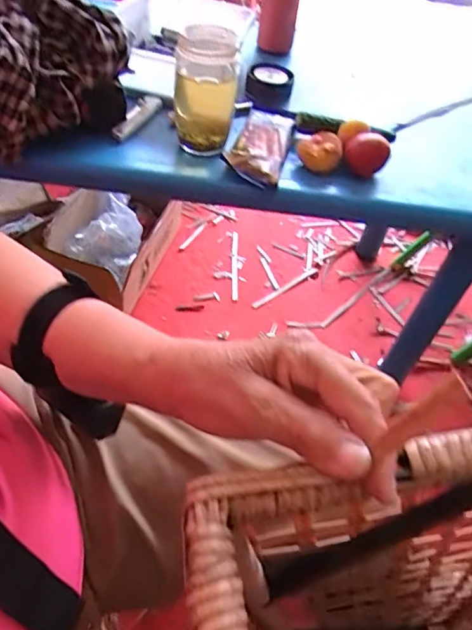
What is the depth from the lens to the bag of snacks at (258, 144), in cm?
63.0
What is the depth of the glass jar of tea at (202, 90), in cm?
58.9
